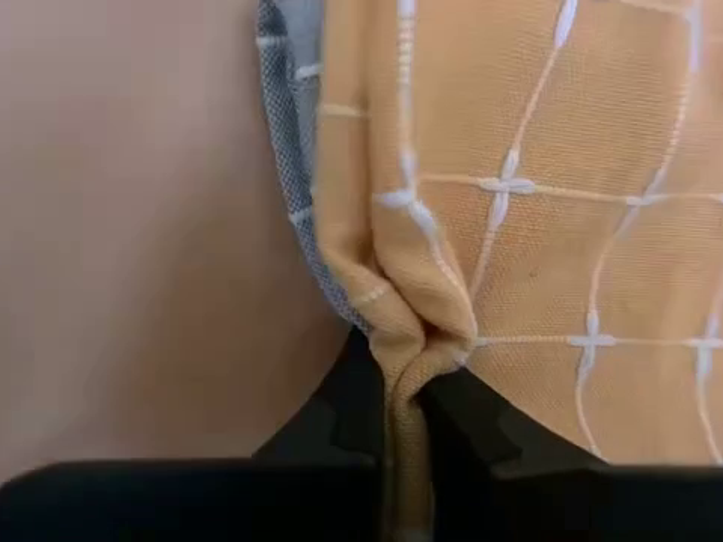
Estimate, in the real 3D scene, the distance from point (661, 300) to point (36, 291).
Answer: 144 millimetres.
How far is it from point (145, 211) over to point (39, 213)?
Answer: 16 millimetres.
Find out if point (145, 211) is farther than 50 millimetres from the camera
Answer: Yes.
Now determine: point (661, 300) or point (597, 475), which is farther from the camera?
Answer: Point (661, 300).
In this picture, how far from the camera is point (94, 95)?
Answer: 79 millimetres.
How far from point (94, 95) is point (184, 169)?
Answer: 18 millimetres.
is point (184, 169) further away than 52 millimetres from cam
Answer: Yes.
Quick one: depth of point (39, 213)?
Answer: 79 millimetres.
